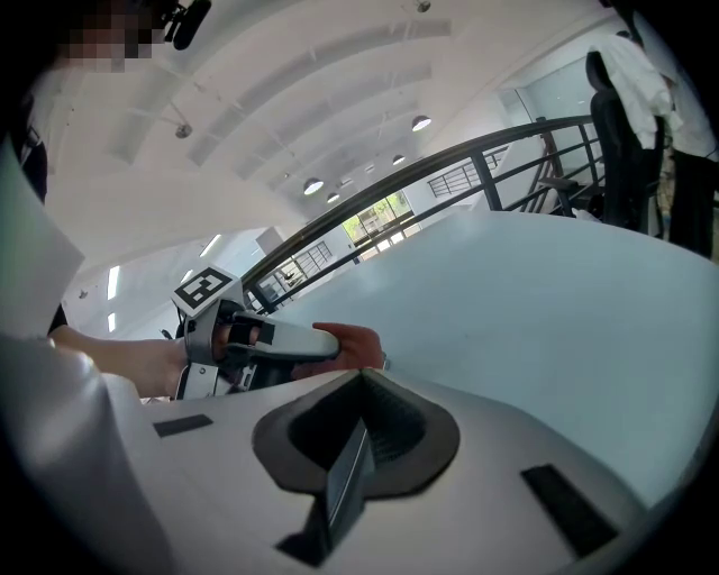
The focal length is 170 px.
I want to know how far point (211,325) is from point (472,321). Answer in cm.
26.6 centimetres
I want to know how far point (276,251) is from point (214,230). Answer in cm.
282.2 centimetres
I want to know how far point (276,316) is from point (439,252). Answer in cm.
70.1 centimetres
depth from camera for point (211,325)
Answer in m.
0.118 metres
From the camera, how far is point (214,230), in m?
2.390 metres
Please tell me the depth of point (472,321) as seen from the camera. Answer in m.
0.173 metres
